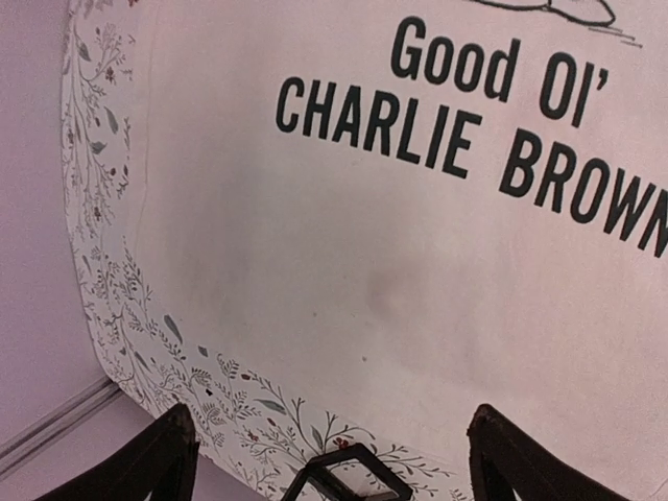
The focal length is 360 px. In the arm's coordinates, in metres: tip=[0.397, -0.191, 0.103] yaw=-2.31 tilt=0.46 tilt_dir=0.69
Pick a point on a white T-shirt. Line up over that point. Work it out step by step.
White T-shirt: at (365, 261)
Spot straight below the gripper: (421, 282)
Error right in the picture: about -0.030 m
Error up in the picture: about 0.006 m
Picture right, in the arm's axes = (cos(yaw), sin(yaw)) = (cos(-2.31), sin(-2.31)) = (-0.674, -0.739)
Picture up, in the arm's axes = (-sin(yaw), cos(yaw)) = (0.739, -0.674)
Move = error right * picture right + error up * picture up = -0.030 * (-0.674, -0.739) + 0.006 * (0.739, -0.674) = (0.025, 0.018) m
New position = tip + move = (0.397, -0.191) + (0.025, 0.018) = (0.422, -0.173) m
Length of the move = sqrt(0.025^2 + 0.018^2) = 0.031 m
Lined up already (within 0.02 m)? 0.031 >= 0.02, so no
